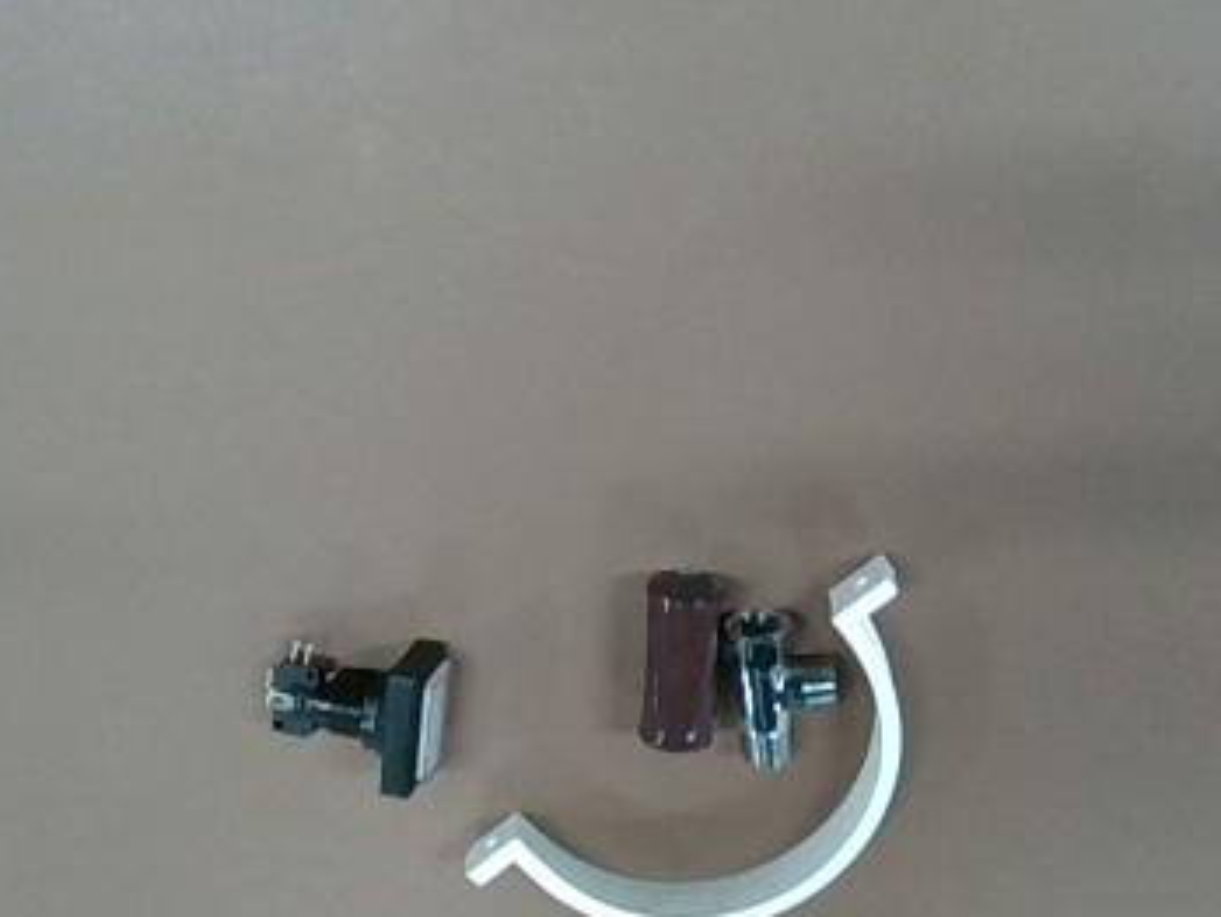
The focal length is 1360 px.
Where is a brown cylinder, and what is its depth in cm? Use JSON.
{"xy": [683, 603], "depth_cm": 47.8}
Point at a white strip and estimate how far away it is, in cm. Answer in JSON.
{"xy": [638, 904], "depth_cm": 53.1}
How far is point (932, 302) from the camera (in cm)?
47.0
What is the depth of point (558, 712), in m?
0.518
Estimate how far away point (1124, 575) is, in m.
0.507
